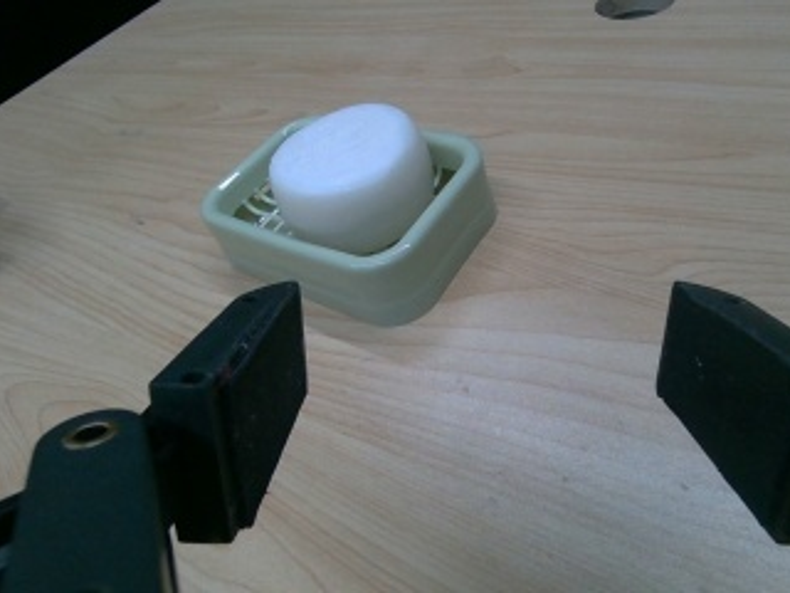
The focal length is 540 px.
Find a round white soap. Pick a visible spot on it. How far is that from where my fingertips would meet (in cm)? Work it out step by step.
Where the fingertips would meet: at (480, 337), depth ≈ 11.2 cm
Round white soap: at (349, 169), depth ≈ 20.4 cm
Ahead = object depth - fingertip depth = 20.4 - 11.2 = 9.2 cm
Right of the fingertips ≈ -4.2 cm
Down from the fingertips ≈ -5.7 cm
Straight-line distance = √(ahead² + right² + down²) = √(9.2² + (-4.2)² + (-5.7)²) = 11.6 cm
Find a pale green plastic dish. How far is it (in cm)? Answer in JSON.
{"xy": [383, 287], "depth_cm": 20.1}
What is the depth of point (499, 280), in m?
0.22
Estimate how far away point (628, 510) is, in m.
0.15
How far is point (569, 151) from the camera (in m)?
0.26
